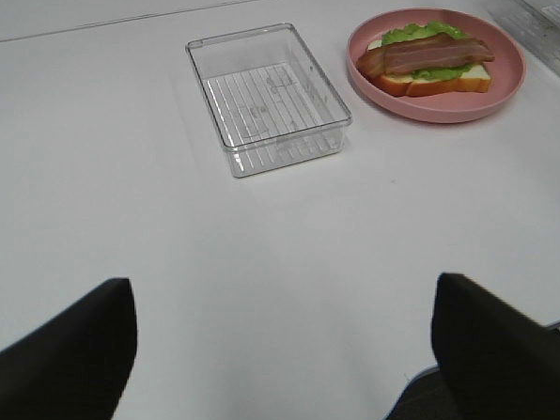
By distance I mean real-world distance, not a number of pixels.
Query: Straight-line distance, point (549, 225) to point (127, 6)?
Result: The distance is about 0.620 m.
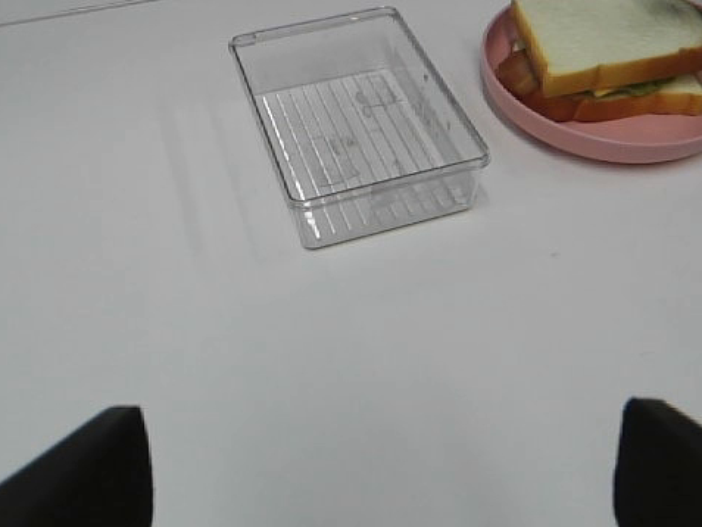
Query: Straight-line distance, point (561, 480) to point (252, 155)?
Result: The distance is about 0.310 m.
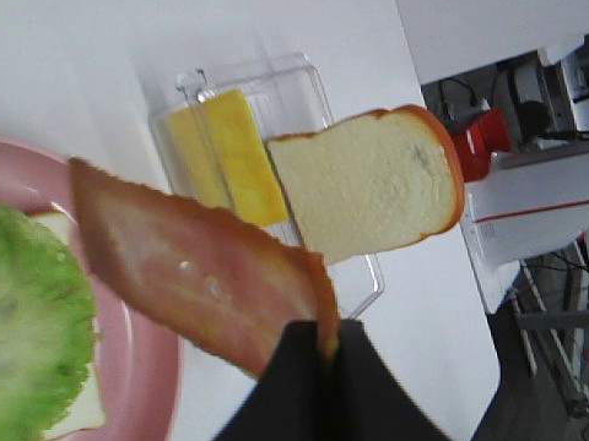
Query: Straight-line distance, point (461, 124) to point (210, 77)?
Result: The distance is about 1.674 m.
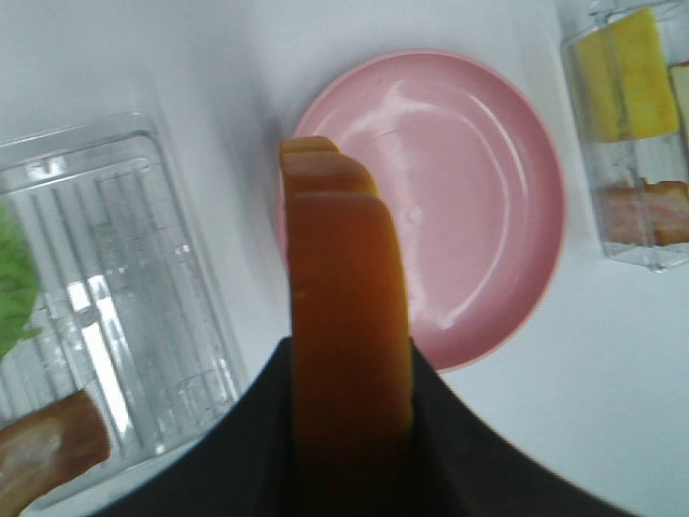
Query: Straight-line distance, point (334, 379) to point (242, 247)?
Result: The distance is about 0.267 m.
